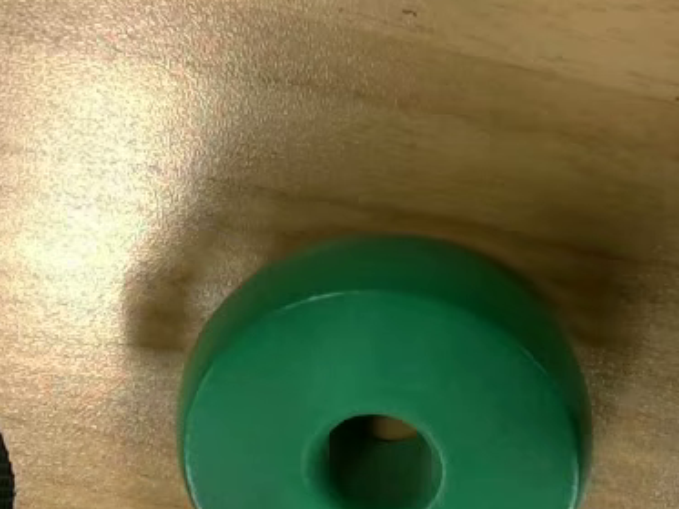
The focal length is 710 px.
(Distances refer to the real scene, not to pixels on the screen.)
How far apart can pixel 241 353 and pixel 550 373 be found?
0.129 ft

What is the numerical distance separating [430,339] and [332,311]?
0.041 ft

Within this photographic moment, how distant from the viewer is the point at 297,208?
10.4 centimetres

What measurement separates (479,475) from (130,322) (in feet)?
0.19

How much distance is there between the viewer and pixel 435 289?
9.0 centimetres

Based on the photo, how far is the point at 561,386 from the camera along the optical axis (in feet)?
0.30

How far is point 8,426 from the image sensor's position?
12.4 centimetres

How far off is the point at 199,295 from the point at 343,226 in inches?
1.00

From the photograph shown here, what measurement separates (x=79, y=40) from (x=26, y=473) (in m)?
0.08

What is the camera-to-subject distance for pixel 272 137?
0.10 m

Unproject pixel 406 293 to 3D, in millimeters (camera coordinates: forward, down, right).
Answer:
(88, 5, 8)

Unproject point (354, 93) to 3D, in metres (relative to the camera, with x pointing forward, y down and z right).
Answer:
(0.097, -0.022, 0.002)

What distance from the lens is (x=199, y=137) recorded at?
0.333 ft

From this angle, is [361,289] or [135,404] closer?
[361,289]

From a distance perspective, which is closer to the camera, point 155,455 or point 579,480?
point 579,480

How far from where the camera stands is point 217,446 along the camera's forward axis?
0.319 ft

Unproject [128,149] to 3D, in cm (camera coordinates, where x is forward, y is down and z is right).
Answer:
(10.3, -1.5, -3.1)

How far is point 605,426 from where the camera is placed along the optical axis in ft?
0.36

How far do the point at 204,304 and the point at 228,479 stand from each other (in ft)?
0.09

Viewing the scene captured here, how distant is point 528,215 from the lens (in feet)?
0.33
